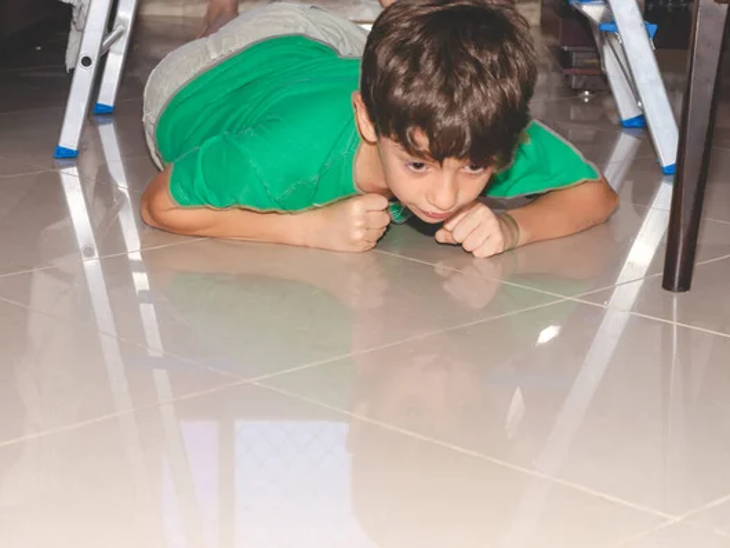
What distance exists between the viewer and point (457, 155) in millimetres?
1379

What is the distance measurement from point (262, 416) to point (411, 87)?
450 millimetres

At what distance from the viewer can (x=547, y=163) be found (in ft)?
5.55

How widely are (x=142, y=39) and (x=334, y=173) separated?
8.45ft

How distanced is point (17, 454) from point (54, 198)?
0.92 metres

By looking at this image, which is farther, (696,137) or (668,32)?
(668,32)

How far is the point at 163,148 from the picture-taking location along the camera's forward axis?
6.37 ft

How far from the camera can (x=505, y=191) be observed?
167cm

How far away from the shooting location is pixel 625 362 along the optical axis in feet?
4.12

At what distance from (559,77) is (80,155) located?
142cm

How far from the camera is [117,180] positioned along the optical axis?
202 centimetres

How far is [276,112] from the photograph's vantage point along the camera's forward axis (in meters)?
1.64

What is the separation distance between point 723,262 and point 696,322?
0.82ft

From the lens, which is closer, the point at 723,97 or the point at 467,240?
the point at 467,240

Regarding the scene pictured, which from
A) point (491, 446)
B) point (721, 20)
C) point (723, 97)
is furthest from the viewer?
point (723, 97)

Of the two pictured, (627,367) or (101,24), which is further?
(101,24)

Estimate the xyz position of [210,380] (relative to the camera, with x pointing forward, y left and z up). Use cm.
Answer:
(119, 14, -10)

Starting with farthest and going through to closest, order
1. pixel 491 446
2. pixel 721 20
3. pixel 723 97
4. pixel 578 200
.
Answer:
pixel 723 97, pixel 578 200, pixel 721 20, pixel 491 446

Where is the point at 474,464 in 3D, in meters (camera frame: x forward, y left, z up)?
(1.03, -0.09, -0.15)

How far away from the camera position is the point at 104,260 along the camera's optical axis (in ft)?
5.18

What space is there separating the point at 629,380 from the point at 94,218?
0.86m

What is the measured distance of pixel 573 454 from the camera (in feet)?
3.43

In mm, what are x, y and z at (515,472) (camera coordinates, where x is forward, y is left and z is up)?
(1014, -118, -156)
